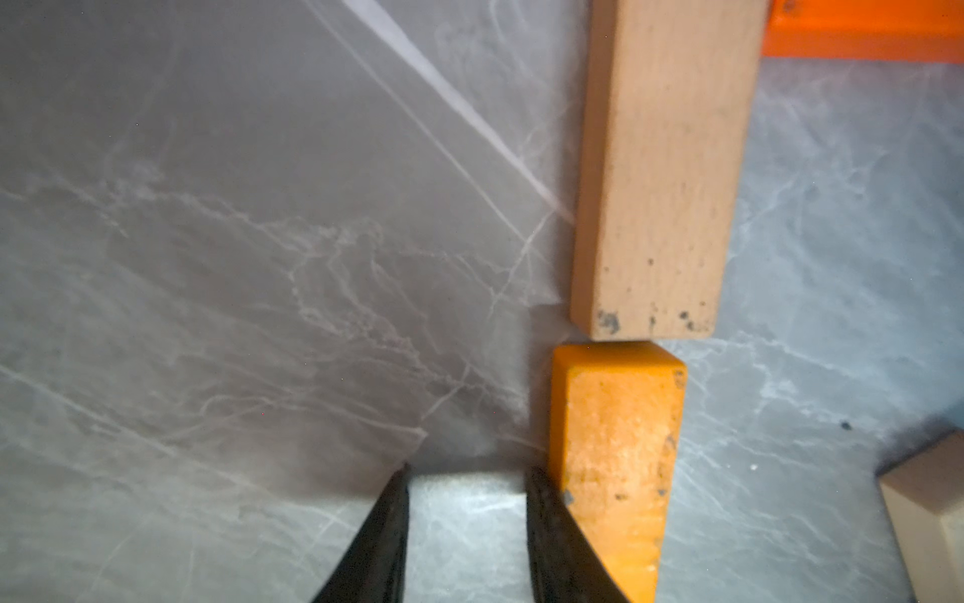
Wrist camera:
<question>how much to nudge the hand left or right for the bright orange block located at 617,384</question>
<answer>Roughly 33 mm right for the bright orange block located at 617,384.</answer>
<question>To aim the TCP right at the bright orange block located at 617,384, is that up or down in the image?</question>
<answer>Needs to go up.</answer>
